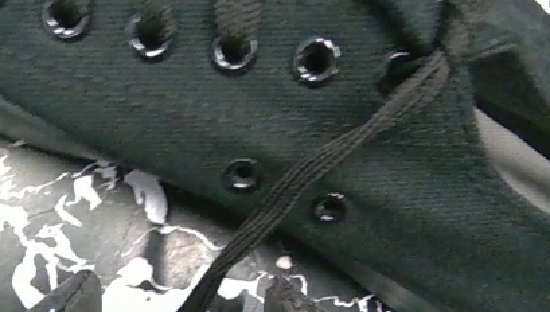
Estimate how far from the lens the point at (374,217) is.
13.0 cm
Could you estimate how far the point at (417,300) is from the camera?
16.2 cm
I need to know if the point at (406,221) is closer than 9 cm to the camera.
nope
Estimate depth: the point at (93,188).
14.8 cm
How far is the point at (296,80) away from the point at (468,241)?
5.3 cm
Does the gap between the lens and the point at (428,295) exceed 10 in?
nope
